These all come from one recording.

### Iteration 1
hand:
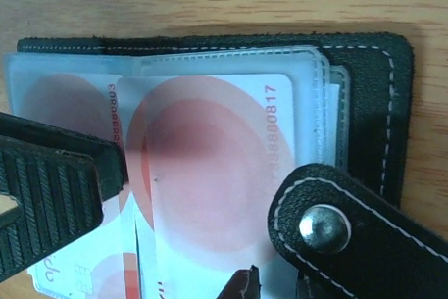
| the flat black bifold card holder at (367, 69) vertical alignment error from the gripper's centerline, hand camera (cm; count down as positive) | -5.3 |

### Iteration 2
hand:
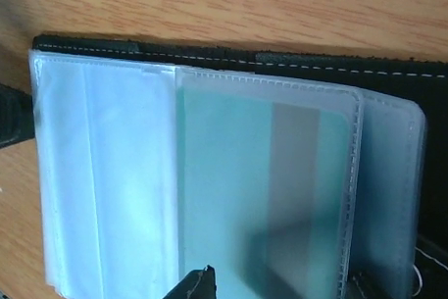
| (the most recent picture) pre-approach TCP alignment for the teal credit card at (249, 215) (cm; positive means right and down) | (-0.8, -1.3) |
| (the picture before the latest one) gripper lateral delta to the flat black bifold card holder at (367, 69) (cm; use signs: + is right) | +1.8 |
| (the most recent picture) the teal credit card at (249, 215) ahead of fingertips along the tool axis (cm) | 1.3 |
